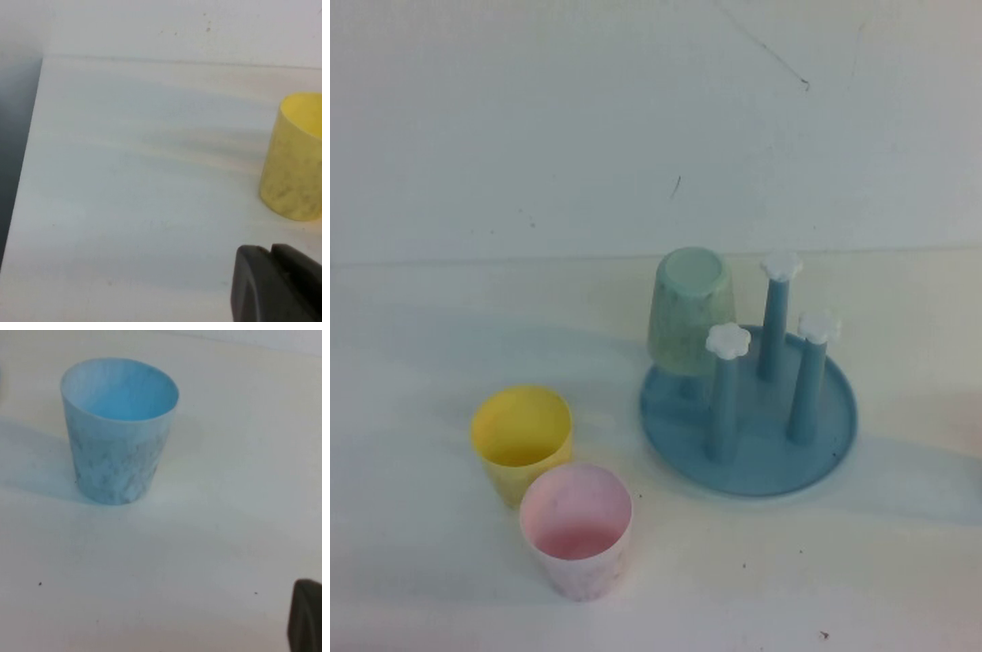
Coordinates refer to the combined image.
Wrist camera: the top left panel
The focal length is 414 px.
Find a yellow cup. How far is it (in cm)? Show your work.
Location: (298, 157)
Edge pixels: (293, 93), (293, 219)
Apparent span = 219 - 93 = 126 px
True span ≈ 10.3 cm
Depth = focal length * true span / apparent span = 414 * 10.3 / 126 = 33.8 cm
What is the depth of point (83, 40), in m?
0.54
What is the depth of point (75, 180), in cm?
36.8
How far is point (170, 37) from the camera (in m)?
0.55
